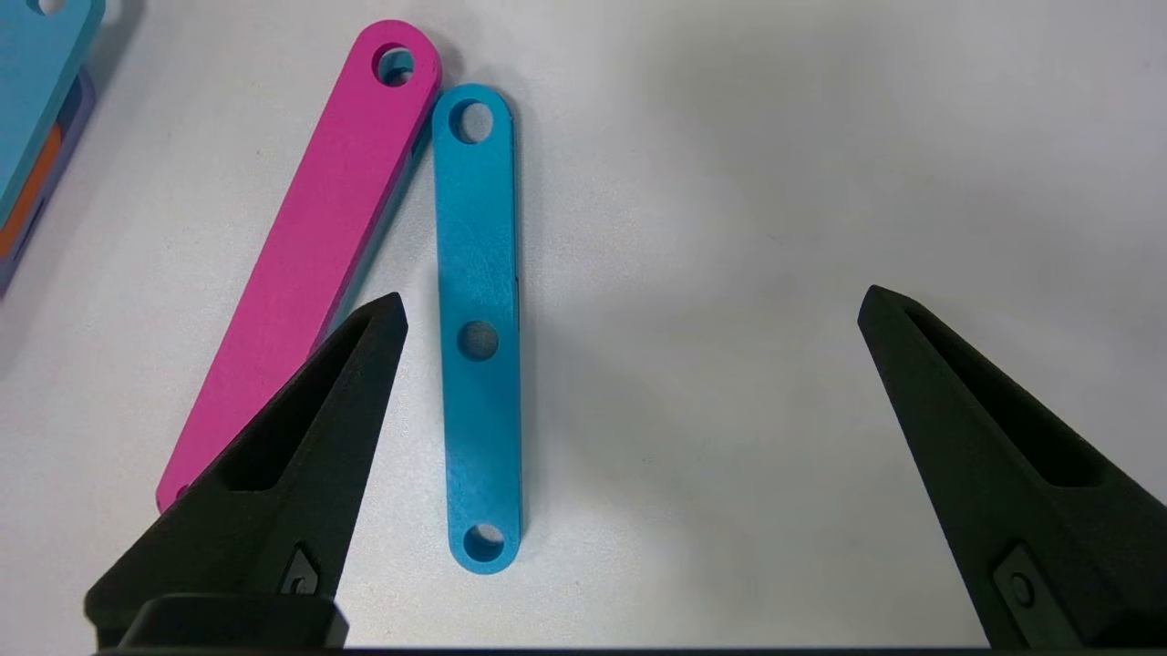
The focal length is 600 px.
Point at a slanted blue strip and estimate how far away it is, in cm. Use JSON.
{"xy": [471, 165], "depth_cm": 13.7}
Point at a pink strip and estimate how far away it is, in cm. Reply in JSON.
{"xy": [354, 162], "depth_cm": 13.3}
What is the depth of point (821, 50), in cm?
14.0
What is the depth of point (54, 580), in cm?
15.3
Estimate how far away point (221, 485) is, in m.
0.077
